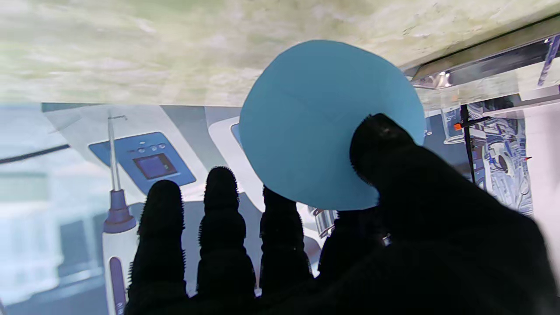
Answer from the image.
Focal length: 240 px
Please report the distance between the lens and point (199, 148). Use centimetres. 44.1 centimetres
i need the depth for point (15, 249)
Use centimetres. 31.0 centimetres
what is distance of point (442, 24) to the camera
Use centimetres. 20.7 centimetres
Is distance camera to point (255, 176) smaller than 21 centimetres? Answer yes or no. no
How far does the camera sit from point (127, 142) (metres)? 0.382 metres
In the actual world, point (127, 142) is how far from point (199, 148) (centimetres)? 11.3 centimetres
